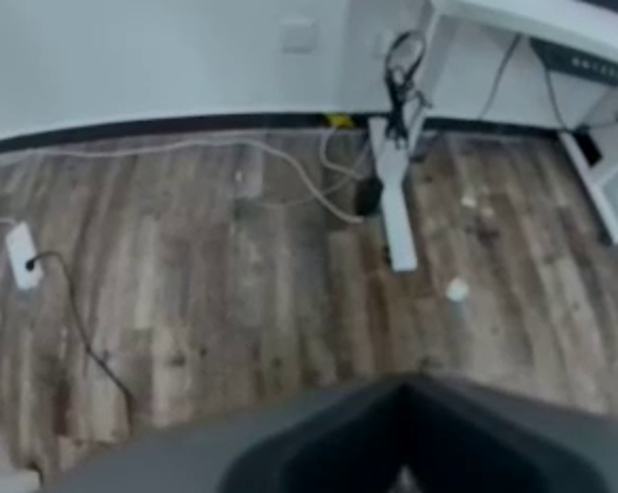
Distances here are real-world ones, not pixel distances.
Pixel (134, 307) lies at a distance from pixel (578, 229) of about 60.1 inches.
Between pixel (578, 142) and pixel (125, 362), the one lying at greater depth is pixel (578, 142).
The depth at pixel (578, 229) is 37.1 inches.
